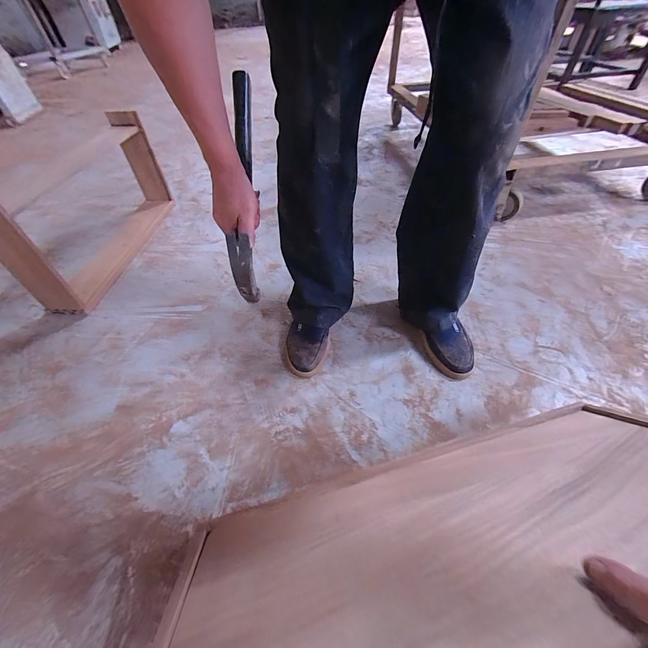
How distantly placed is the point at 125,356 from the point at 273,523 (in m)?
0.567

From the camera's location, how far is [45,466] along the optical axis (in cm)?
56.4

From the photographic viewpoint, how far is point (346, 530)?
1.177 feet

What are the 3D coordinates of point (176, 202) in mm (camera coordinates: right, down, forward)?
(-602, -495, 1237)

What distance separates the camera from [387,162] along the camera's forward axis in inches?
54.52

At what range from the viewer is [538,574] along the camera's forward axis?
0.834ft

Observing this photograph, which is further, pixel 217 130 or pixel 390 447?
pixel 390 447

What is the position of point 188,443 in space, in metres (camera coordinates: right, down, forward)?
(-0.260, 0.230, 0.583)

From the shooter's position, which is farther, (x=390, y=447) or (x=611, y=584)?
(x=390, y=447)

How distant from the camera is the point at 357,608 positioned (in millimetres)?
263

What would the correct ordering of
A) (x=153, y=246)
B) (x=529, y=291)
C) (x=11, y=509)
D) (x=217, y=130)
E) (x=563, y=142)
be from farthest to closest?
(x=563, y=142) → (x=153, y=246) → (x=529, y=291) → (x=11, y=509) → (x=217, y=130)

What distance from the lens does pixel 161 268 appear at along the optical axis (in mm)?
941

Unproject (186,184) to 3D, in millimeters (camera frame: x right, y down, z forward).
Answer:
(-625, -631, 1372)

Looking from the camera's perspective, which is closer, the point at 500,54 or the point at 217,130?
the point at 500,54

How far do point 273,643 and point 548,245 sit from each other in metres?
1.122

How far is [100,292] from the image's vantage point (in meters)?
0.873

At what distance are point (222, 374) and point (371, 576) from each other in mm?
497

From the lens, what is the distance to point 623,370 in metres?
0.642

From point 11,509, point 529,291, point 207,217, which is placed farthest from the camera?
point 207,217

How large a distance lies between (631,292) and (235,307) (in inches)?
41.94

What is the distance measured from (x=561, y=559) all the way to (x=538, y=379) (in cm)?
46.2

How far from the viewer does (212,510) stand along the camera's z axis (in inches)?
19.86

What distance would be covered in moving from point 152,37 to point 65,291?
0.680 m
